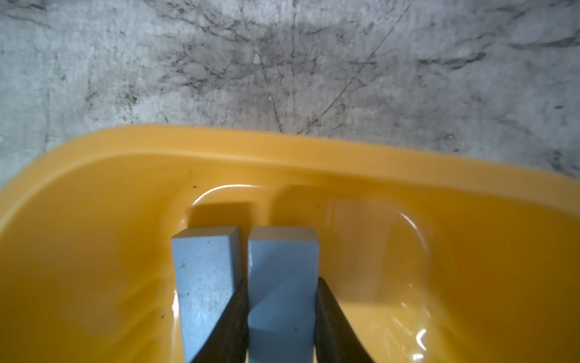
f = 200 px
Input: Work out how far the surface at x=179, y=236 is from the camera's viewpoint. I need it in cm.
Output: 9.5cm
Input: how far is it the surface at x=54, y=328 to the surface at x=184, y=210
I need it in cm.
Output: 5.4cm
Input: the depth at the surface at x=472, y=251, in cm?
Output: 8.3cm
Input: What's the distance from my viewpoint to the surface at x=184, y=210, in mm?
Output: 105mm
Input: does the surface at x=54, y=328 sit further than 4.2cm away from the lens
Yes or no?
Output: yes
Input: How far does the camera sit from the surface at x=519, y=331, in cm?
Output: 6.9cm
